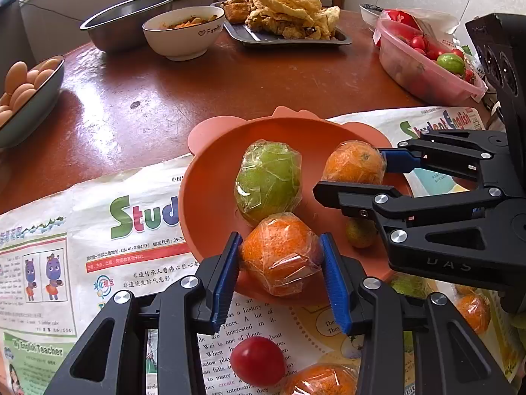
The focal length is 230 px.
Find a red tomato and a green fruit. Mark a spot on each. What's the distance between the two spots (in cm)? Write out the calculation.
Red tomato: pixel (257, 360), depth ≈ 8.9 cm
Green fruit: pixel (268, 180), depth ≈ 12.3 cm
Difference in the image plane ≈ 8.8 cm
Depth difference = 12.3 - 8.9 = 3.4 cm
Total distance = √(difference in the image plane² + depth difference²) = √(8.8² + 3.4²) = 9.4 cm
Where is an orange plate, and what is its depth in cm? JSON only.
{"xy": [218, 143], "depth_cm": 15.3}
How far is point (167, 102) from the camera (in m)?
0.211
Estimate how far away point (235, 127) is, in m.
0.160
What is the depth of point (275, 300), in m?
0.104
